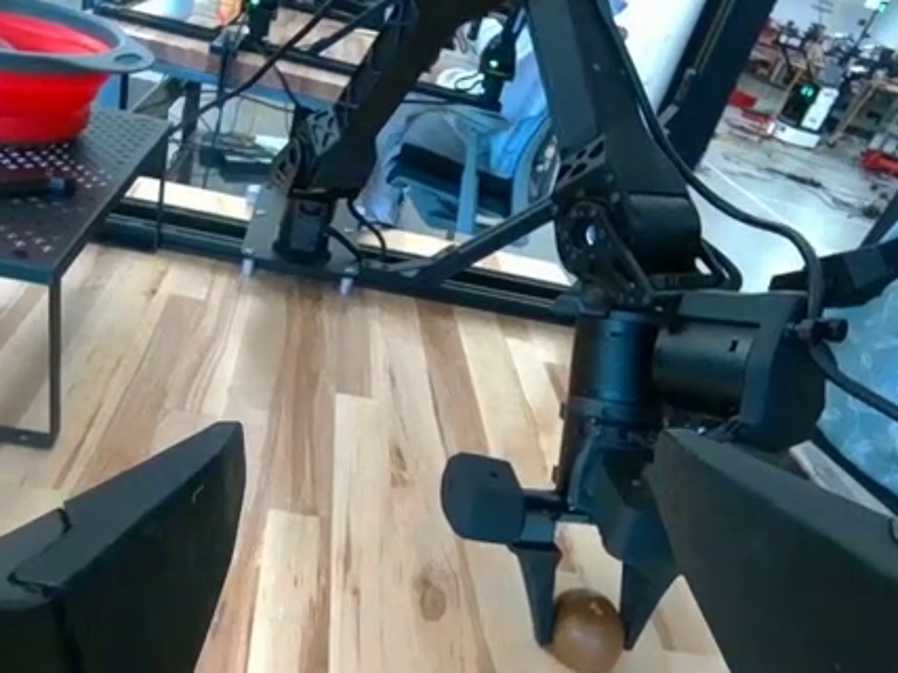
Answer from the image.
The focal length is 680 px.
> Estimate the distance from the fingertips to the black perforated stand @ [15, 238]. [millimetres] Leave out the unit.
389
